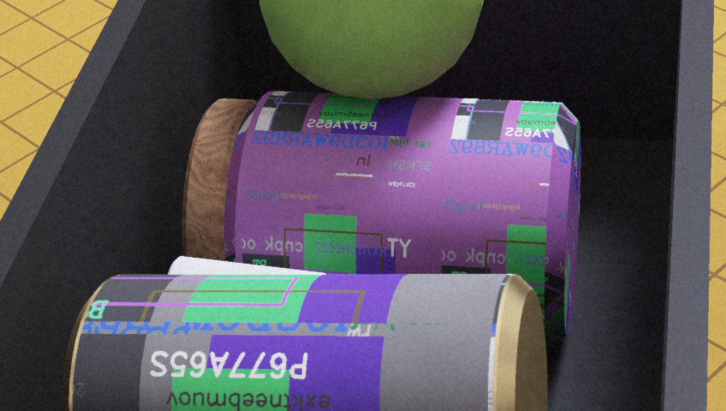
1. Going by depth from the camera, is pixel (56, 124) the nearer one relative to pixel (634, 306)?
Yep.
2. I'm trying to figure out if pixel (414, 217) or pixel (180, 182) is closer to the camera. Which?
Pixel (414, 217).
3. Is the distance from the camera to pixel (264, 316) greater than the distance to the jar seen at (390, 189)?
Nope.
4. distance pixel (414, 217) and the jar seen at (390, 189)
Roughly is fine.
Around 12 mm.
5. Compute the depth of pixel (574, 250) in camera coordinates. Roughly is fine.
Around 562 mm.
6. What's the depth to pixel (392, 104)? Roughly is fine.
Around 535 mm.
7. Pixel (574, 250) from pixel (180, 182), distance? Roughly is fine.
Around 148 mm.
